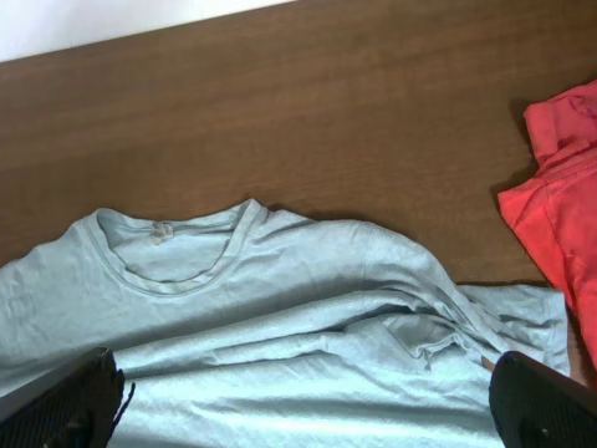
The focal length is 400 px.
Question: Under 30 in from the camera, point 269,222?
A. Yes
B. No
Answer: A.

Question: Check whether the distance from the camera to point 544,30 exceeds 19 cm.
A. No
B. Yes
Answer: B.

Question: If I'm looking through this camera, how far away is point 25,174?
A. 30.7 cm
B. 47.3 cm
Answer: B.

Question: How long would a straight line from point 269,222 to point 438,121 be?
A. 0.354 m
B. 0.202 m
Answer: B.

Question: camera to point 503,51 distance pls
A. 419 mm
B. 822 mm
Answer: A.

